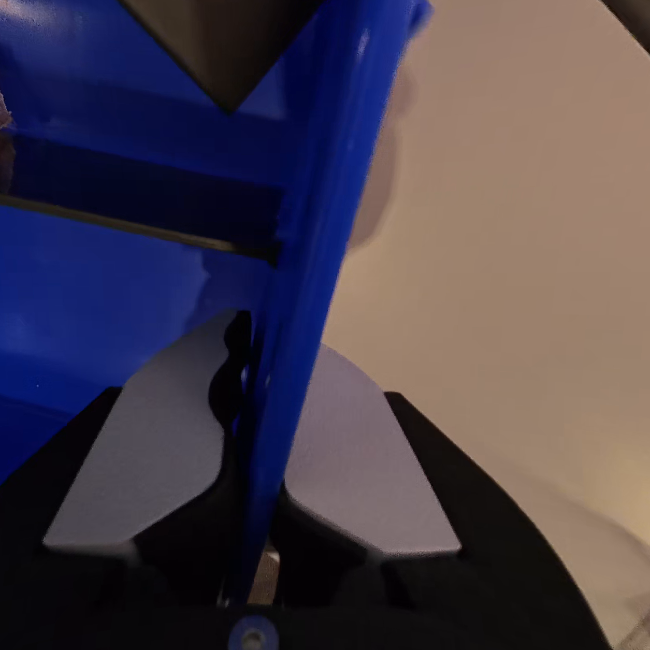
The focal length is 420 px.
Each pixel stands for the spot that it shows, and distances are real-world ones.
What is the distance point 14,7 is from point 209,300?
0.106m

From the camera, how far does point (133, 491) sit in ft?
0.210

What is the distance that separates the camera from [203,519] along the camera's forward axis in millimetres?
63

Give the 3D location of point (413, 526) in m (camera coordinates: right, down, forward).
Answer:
(0.013, 0.032, 0.067)

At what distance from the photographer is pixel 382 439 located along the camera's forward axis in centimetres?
8.3

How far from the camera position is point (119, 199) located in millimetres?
106

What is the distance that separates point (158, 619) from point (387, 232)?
34.7 centimetres

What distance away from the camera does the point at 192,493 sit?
0.065 meters

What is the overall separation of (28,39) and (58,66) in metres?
0.011

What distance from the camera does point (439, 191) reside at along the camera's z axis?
13.99 inches

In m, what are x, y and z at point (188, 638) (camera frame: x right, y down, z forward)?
(-0.016, 0.037, 0.044)

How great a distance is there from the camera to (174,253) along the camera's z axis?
0.151 metres

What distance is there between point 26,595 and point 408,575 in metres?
0.053

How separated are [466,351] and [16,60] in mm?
378

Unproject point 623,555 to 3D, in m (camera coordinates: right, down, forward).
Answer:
(0.318, 0.258, 0.503)

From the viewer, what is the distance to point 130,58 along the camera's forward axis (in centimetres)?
12.3

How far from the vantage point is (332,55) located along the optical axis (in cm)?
7.4
